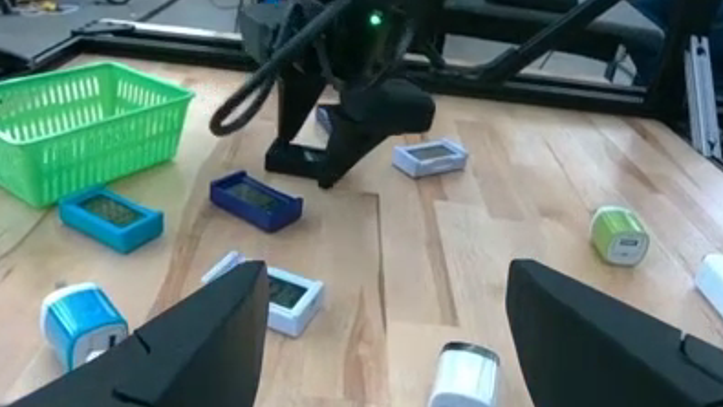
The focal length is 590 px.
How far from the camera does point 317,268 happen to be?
0.38 meters

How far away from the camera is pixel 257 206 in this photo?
0.41 m

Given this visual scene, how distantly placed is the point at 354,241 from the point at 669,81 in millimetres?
525

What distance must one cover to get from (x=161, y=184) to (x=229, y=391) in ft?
1.30

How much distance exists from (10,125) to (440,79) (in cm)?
47.8

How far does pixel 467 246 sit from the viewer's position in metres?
0.43

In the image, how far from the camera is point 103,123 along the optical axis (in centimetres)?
40.9

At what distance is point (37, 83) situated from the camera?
460 mm

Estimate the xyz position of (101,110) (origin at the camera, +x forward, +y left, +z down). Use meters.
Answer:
(0.512, 0.230, -0.082)

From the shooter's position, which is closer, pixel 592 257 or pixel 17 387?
pixel 17 387

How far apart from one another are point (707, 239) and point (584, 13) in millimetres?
335

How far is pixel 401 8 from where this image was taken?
1.195 ft

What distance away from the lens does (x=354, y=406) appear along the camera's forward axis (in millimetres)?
285

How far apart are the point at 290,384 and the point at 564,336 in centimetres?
22.6

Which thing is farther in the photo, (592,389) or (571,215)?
(571,215)

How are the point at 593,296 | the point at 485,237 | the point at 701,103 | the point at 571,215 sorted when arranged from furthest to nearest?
the point at 701,103, the point at 571,215, the point at 485,237, the point at 593,296

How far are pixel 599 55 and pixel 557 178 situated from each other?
53.3 centimetres

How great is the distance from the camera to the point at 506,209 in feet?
1.59

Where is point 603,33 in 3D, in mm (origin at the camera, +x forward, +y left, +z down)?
(973, -396, -279)

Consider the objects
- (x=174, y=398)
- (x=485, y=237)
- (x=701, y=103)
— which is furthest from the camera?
(x=701, y=103)

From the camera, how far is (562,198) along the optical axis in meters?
0.52

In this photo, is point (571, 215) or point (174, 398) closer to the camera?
point (174, 398)

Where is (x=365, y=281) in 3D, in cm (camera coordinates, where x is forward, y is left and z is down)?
(37.6, -0.2, 4.8)
